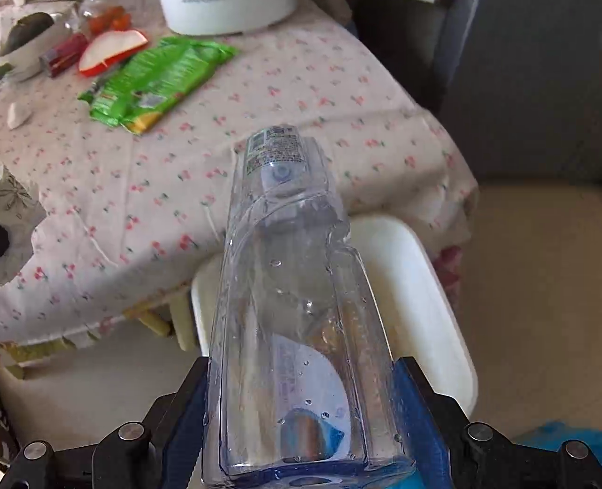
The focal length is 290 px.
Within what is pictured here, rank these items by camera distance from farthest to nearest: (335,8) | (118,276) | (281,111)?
(335,8), (281,111), (118,276)

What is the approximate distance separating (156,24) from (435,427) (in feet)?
2.26

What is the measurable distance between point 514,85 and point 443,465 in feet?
1.89

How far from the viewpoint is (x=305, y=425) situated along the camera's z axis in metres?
0.07

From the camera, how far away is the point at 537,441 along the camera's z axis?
344 mm

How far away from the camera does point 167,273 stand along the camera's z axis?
10.47 inches

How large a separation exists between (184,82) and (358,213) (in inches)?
10.58

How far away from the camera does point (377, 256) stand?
344mm

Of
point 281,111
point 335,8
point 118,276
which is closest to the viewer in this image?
point 118,276

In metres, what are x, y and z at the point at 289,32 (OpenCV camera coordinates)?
(-0.020, -0.333, 0.419)

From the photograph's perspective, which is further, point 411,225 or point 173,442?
point 411,225

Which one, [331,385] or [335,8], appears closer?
[331,385]

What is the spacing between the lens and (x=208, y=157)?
12.43 inches

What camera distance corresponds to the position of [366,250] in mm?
332

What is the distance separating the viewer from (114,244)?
0.28 meters

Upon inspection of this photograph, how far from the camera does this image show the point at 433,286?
307mm

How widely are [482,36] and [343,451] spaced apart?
507 mm

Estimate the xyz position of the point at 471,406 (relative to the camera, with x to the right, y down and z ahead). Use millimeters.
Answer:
(162, 150, 242)

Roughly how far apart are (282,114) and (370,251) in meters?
0.18

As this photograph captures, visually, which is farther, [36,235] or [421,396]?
[36,235]

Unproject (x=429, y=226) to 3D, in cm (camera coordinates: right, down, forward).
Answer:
(13.8, -2.1, 32.3)

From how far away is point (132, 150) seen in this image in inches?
12.51
